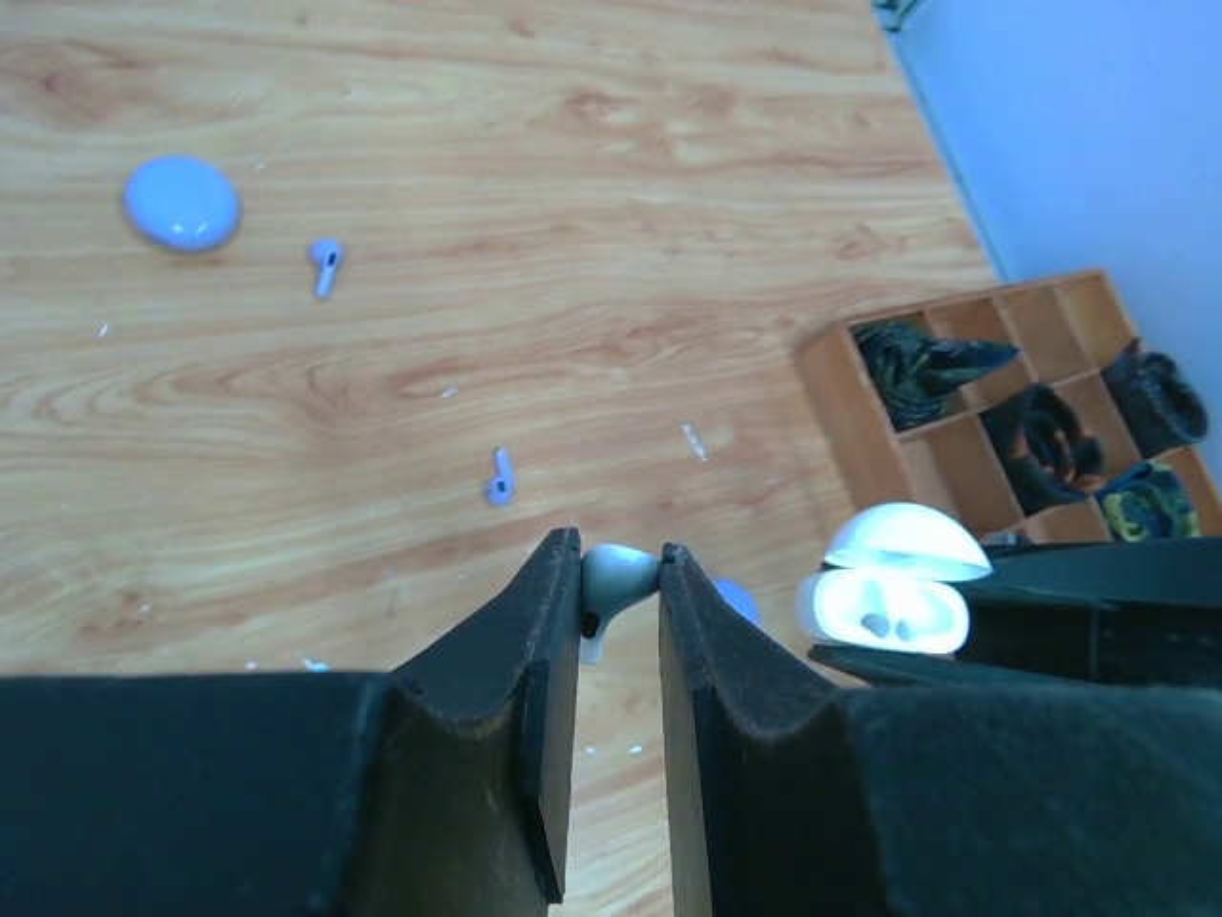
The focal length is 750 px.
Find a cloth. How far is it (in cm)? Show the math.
Position in the image: (1051, 453)
Edge pixels: (1019, 393), (1073, 500)
Apparent size = sqrt((1073 - 1019)^2 + (500 - 393)^2) = 120 px
True size: about 8.5 cm
Depth = focal length * true size / apparent size = 750 * 8.5 / 120 = 53.1 cm
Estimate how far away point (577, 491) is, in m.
0.430
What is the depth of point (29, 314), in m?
0.340
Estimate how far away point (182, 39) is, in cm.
41.5
